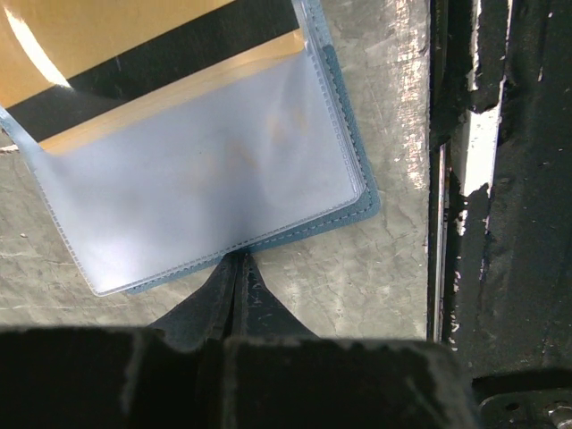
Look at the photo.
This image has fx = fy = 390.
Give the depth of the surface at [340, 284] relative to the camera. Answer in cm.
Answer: ~15.9 cm
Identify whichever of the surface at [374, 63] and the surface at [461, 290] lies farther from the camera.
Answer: the surface at [461, 290]
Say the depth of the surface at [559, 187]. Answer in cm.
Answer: ~13.8 cm
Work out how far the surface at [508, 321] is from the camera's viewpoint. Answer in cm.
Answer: ~17.0 cm
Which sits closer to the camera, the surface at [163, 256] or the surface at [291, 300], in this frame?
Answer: the surface at [163, 256]
